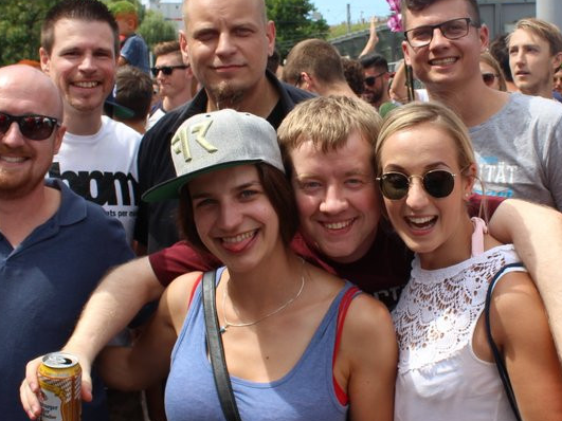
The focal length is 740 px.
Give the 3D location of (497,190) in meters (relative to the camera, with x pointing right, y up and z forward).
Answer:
(0.84, 0.08, 2.81)

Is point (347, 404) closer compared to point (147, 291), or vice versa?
point (347, 404)

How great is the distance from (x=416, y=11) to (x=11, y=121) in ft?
5.39

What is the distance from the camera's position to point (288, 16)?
5201cm

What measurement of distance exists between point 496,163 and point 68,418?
177 centimetres

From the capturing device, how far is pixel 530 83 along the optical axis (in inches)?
222

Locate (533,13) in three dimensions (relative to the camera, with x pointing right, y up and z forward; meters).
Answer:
(3.33, 2.60, 9.41)

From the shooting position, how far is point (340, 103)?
88.5 inches

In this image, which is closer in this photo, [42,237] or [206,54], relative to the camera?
[42,237]

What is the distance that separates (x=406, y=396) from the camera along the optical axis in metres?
1.95

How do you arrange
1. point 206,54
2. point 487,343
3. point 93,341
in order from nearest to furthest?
point 487,343 < point 93,341 < point 206,54

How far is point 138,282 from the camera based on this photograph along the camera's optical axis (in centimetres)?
243

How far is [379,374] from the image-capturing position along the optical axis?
1972mm

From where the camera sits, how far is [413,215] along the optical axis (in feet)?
6.64

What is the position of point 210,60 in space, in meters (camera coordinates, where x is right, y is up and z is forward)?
(-0.29, 0.62, 3.10)

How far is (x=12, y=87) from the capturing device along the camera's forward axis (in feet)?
8.57

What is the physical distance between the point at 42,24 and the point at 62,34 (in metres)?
0.30

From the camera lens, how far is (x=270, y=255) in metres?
2.13

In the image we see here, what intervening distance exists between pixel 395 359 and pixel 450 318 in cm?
19

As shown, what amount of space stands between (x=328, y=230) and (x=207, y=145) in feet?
1.38

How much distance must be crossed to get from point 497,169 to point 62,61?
2110mm

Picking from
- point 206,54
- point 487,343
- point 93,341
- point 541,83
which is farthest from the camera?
point 541,83

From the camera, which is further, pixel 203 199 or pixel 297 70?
pixel 297 70
